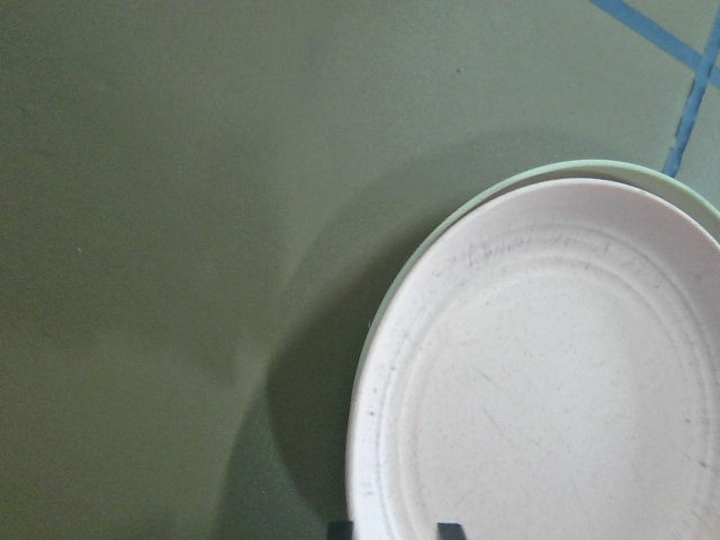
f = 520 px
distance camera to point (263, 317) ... 22 centimeters
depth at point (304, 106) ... 22 centimeters
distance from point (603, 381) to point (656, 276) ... 6 centimeters
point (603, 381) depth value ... 25 centimeters
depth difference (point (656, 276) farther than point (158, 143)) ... 5 centimeters
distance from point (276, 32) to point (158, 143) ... 7 centimeters
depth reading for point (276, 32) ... 21 centimeters
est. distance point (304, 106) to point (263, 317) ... 9 centimeters
